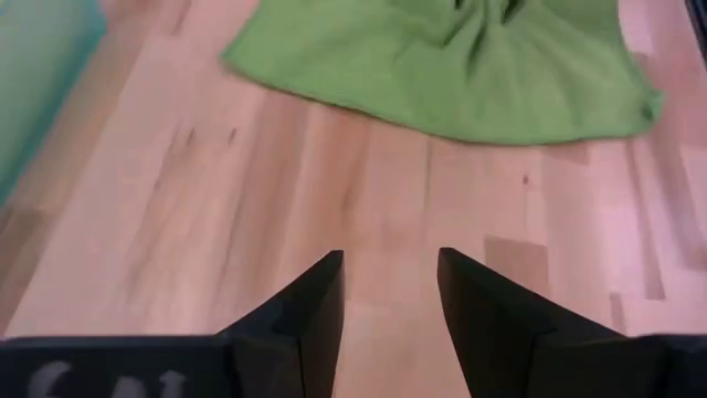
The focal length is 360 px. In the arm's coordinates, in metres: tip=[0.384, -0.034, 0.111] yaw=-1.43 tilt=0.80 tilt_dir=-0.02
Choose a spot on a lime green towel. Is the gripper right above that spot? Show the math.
Lime green towel: at (482, 71)
Going straight down, the gripper lands at: (342, 316)
Offset right in the image: about 0.113 m
Offset up in the image: about 0.197 m
Image right, in the arm's axes = (cos(yaw), sin(yaw)) = (cos(-1.43), sin(-1.43)) = (0.140, -0.990)
Image up, in the arm's axes = (-sin(yaw), cos(yaw)) = (0.990, 0.140)
Move = offset right * image right + offset up * image up = 0.113 * (0.140, -0.990) + 0.197 * (0.990, 0.140) = (0.211, -0.084) m
Target = tip + move = (0.384, -0.034) + (0.211, -0.084) = (0.595, -0.118) m
Length of the move = sqrt(0.211^2 + (-0.084)^2) = 0.227 m
Lined up (within 0.02 m)? 0.227 >= 0.02, so no
